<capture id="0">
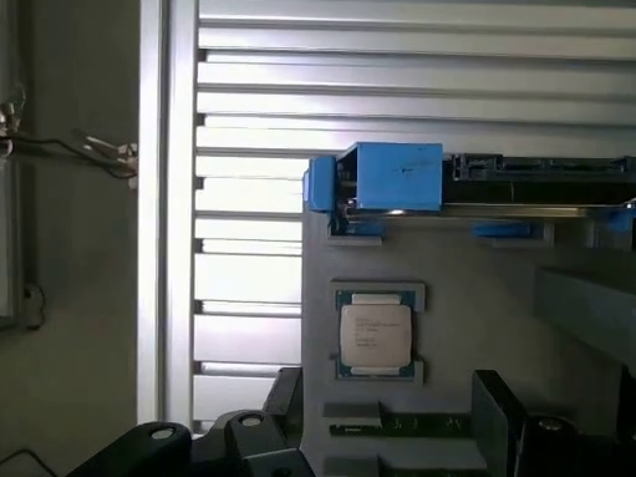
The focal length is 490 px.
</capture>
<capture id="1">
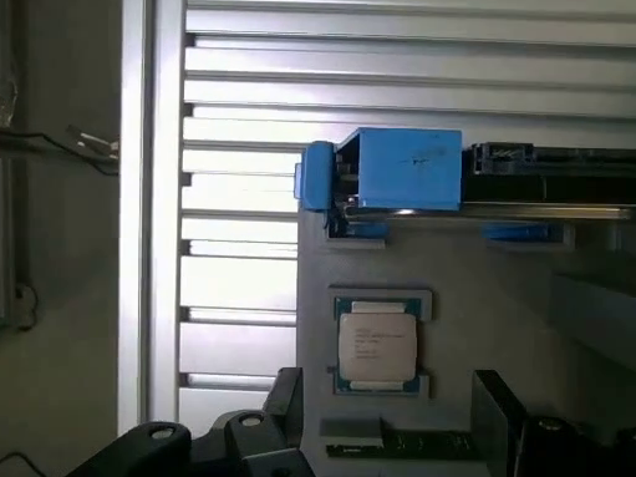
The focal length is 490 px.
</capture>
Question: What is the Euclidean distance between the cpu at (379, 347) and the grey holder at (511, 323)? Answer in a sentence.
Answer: As the crow flies, the cpu at (379, 347) to the grey holder at (511, 323) is 0.077 meters.

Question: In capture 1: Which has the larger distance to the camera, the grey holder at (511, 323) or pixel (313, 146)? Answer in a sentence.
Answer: Between the grey holder at (511, 323) and pixel (313, 146), the greater distance from the camera belongs to the grey holder at (511, 323).

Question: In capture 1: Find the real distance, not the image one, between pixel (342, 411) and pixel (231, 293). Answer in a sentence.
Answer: In the real scene, pixel (342, 411) and pixel (231, 293) are separated by 0.094 meters, point to point.

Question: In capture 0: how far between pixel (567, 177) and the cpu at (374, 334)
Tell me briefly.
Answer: Pixel (567, 177) and the cpu at (374, 334) are 0.166 meters apart.

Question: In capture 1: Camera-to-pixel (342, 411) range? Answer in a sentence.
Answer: From where the picture was taken, pixel (342, 411) is about 0.279 meters away.

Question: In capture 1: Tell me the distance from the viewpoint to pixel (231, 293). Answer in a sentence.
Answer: Relative to the camera, pixel (231, 293) sits at a depth of 0.292 meters.

